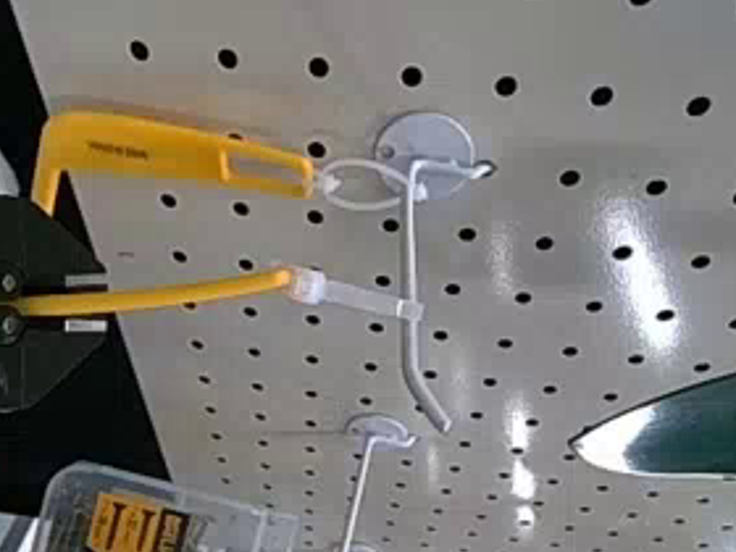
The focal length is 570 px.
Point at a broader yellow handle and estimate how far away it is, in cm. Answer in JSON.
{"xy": [98, 140], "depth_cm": 19.1}
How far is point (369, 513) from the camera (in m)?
0.413
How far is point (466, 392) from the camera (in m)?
0.289
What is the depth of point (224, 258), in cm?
24.4
